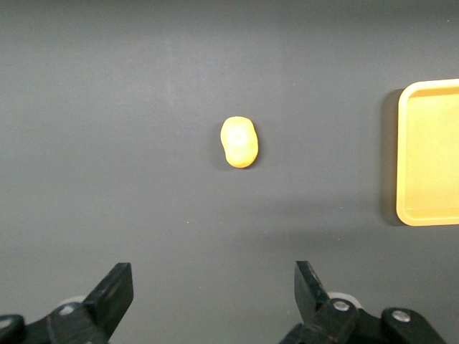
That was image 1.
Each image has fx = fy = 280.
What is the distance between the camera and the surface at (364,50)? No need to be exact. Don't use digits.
Fifty centimetres.
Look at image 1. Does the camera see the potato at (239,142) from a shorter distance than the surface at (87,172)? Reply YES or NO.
YES.
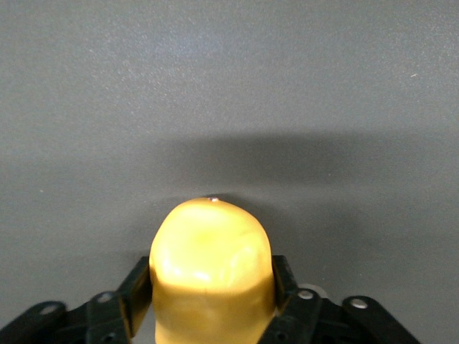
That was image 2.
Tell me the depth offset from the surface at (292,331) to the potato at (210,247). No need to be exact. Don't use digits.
Four centimetres.
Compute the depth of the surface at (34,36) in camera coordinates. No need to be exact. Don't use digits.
Fourteen centimetres.
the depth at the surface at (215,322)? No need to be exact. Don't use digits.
Twelve centimetres.
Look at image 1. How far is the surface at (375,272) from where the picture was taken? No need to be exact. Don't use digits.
Fifty-six centimetres.
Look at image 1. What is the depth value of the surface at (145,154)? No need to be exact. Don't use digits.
Fifty-five centimetres.
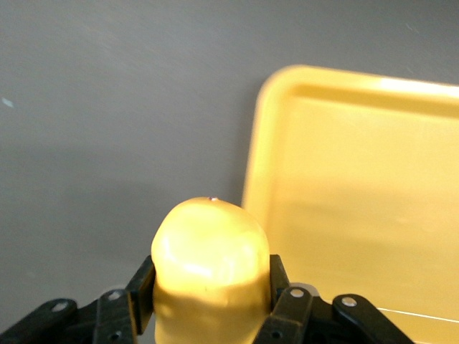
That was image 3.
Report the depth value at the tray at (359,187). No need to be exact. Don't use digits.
Twenty-eight centimetres.
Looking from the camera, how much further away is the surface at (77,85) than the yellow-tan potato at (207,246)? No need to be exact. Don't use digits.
Sixteen centimetres.
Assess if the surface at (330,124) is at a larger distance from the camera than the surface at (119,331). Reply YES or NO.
YES.
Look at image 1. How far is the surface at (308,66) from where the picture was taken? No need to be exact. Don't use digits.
Fifty-one centimetres.
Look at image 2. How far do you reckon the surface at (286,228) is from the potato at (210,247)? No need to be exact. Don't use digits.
Six centimetres.
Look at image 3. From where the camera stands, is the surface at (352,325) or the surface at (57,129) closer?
The surface at (352,325).
